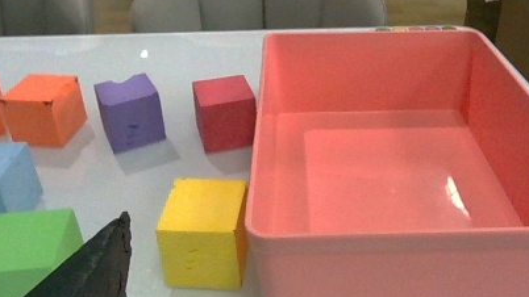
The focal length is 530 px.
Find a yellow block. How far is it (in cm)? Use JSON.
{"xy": [204, 231], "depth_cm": 38.0}
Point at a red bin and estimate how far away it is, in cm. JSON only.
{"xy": [415, 284], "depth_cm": 34.4}
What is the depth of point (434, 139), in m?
0.590
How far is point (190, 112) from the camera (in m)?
0.656
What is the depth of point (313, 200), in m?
0.507
